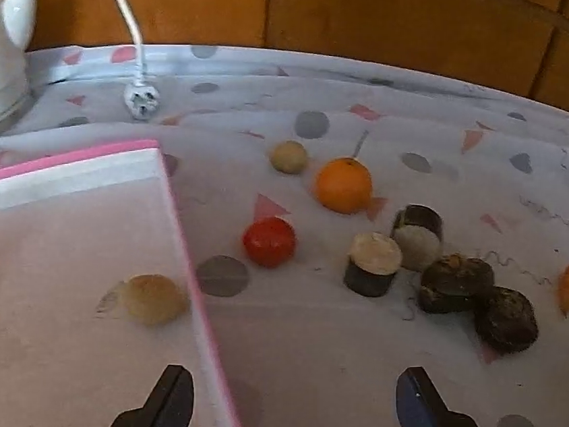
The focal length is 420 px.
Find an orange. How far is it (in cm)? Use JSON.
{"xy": [343, 184], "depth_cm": 27.4}
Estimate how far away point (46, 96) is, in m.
0.375
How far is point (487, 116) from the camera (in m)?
0.450
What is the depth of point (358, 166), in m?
0.278
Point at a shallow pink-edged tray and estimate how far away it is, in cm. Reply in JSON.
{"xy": [10, 260], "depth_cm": 21.4}
